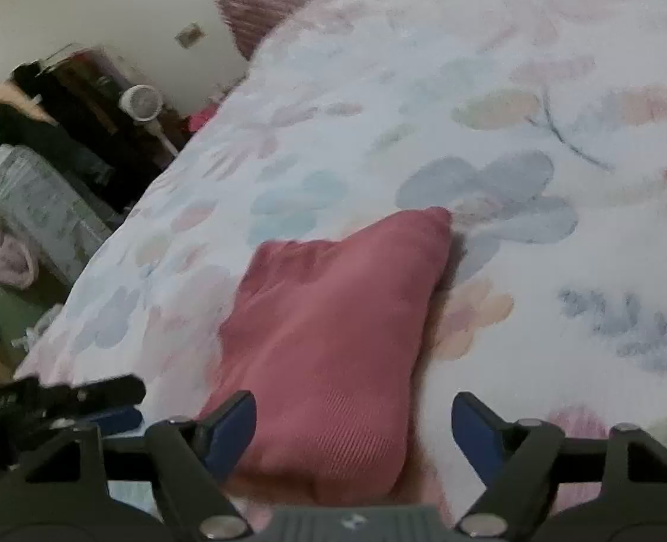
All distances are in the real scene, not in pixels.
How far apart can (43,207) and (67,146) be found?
38.4 centimetres

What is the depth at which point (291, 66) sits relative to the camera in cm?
137.7

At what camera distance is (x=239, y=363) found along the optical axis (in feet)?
1.12

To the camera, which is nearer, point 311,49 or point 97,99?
point 311,49

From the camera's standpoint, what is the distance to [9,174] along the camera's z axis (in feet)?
5.52

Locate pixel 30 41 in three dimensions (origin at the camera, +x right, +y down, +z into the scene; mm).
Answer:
(-2090, -1599, 2221)

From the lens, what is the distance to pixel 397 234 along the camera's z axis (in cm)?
32.9

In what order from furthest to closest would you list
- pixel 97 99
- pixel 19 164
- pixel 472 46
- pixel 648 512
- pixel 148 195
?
1. pixel 97 99
2. pixel 19 164
3. pixel 148 195
4. pixel 472 46
5. pixel 648 512

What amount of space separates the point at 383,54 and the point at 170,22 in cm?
211.6

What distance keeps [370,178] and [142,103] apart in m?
2.36

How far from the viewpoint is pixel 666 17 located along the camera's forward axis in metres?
0.40

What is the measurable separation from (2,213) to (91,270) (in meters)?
1.24

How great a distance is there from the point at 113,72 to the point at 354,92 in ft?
7.77

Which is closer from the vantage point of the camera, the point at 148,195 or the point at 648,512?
the point at 648,512

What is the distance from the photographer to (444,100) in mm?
541

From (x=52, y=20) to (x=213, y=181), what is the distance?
2.65m

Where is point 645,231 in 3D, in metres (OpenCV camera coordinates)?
(0.204, -0.029, 0.240)

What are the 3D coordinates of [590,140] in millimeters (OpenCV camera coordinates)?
(223, -118, 332)

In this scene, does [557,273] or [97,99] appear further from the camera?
[97,99]

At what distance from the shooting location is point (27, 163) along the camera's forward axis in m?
1.75

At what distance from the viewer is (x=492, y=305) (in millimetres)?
270

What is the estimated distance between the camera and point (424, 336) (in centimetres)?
28.3

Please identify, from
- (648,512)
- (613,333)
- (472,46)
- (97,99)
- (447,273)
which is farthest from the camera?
(97,99)
